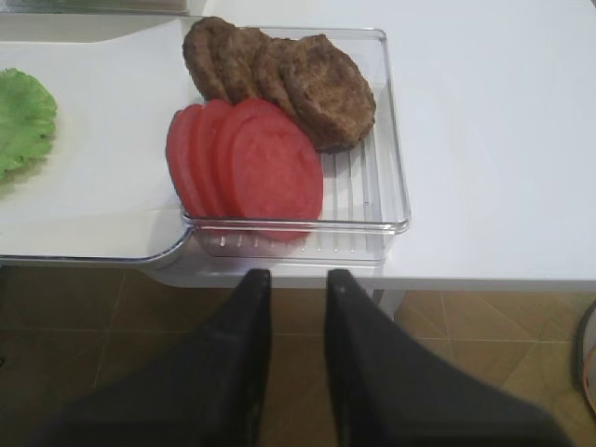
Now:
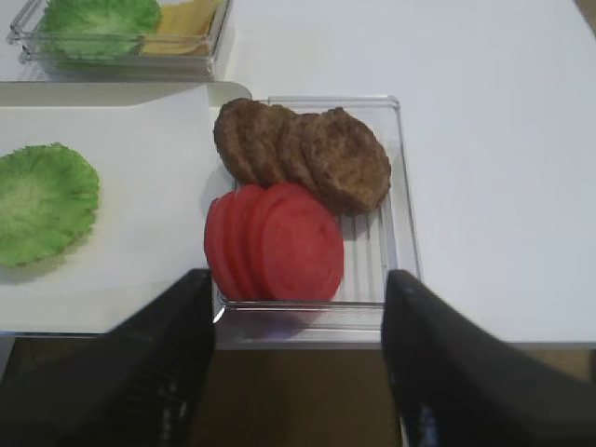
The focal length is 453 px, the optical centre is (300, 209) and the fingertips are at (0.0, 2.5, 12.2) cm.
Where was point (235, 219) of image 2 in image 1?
[201, 133]
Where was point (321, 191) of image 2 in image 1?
[300, 115]
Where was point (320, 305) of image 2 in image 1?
[297, 227]
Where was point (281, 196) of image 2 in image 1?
[255, 112]
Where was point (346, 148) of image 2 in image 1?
[328, 77]
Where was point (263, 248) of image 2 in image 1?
[232, 164]
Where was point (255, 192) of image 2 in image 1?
[226, 108]
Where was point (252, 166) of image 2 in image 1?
[225, 85]
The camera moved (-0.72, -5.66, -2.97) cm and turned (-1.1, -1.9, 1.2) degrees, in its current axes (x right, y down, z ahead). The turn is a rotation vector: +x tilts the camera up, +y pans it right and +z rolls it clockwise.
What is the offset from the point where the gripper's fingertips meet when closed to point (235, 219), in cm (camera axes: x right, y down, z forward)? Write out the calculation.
Match in image 1: (201, 133)
Lens distortion: small
With the camera's turn undone = (201, 133) rotated by (1.1, 1.9, -1.2) degrees = (215, 127)
Disparity in y = 127 - 219 = -92 px
Pixels from centre = 127 - 209 = -82 px
Depth = (focal length * move down - pixels from centre * move ahead) / disparity = (453 * (-5.66) - (-82) * (-2.97)) / (-92) = (-2563.98 - 243.54) / (-92) = -2807.52 / (-92) = 30.5 cm
Right of the camera = (x - centre x) * depth / focal length = (235 - 300) * 30.5 / 453 = -4.4 cm
Down from the camera = (y - centre y) * depth / focal length = (219 - 209) * 30.5 / 453 = 0.7 cm
From the fingertips = (right, down, depth) - fingertips = (-4.4, 0.7, 30.5) - (0.0, 2.5, 12.2) = (-4.4, -1.8, 18.3) cm
Between the fingers? no
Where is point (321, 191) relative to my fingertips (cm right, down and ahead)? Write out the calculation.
Match in image 1: (300, 115)
Lens distortion: small
With the camera's turn undone = (300, 115) rotated by (1.1, 1.9, -1.2) degrees = (313, 106)
Disparity in y = 106 - 191 = -85 px
Pixels from centre = 106 - 209 = -103 px
Depth = (focal length * move down - pixels from centre * move ahead) / disparity = (453 * (-5.66) - (-103) * (-2.97)) / (-85) = (-2563.98 - 305.91) / (-85) = -2869.89 / (-85) = 33.8 cm
Right of the camera = (x - centre x) * depth / focal length = (321 - 300) * 33.8 / 453 = 1.6 cm
Down from the camera = (y - centre y) * depth / focal length = (191 - 209) * 33.8 / 453 = -1.3 cm
From the fingertips = (right, down, depth) - fingertips = (1.6, -1.3, 33.8) - (0.0, 2.5, 12.2) = (1.6, -3.8, 21.6) cm
Between the fingers? no
